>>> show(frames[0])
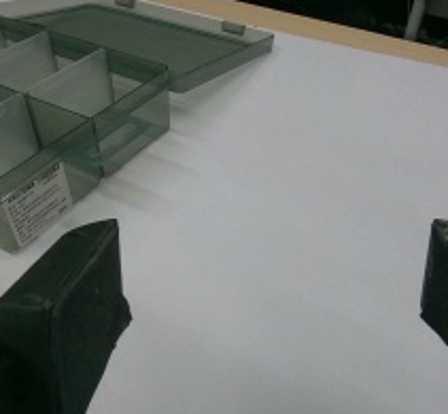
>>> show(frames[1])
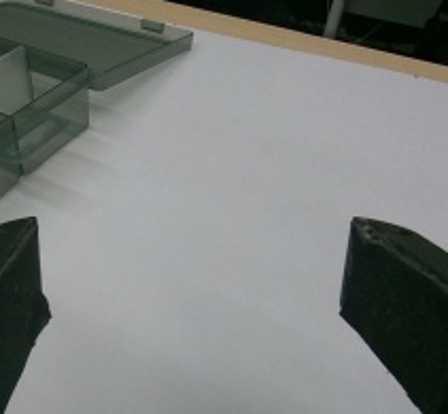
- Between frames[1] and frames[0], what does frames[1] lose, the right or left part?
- Left.
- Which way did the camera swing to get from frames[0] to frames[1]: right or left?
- Right.
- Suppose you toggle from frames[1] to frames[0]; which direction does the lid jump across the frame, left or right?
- Right.
